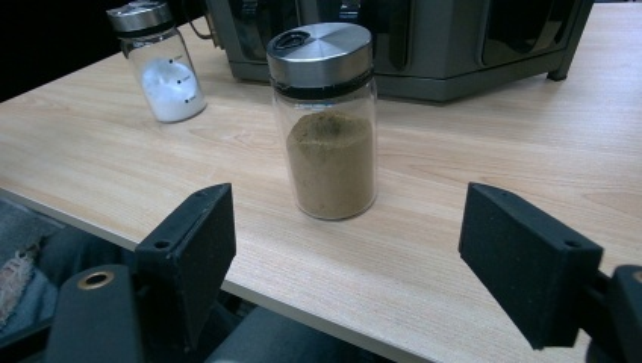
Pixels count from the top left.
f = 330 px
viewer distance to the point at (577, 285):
6.6 centimetres.
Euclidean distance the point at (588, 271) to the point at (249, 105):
37.5 centimetres.
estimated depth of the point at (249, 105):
39.6 centimetres.
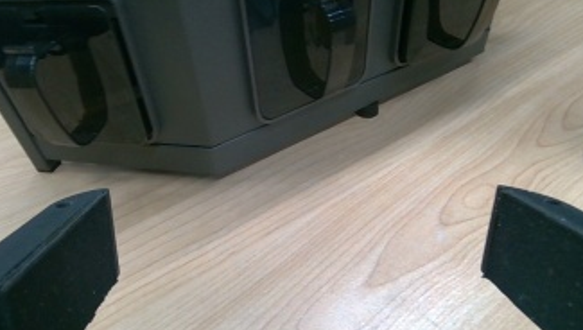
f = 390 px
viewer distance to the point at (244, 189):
23.6 centimetres.
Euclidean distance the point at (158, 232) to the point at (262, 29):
12.2 centimetres.
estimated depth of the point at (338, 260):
19.2 centimetres.
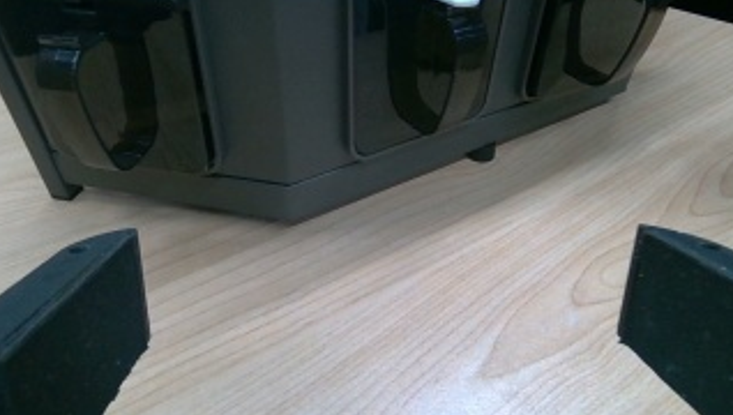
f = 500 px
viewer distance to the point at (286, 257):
22.9 centimetres.
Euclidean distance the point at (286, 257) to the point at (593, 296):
13.3 centimetres.
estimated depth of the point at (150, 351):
18.6 centimetres.
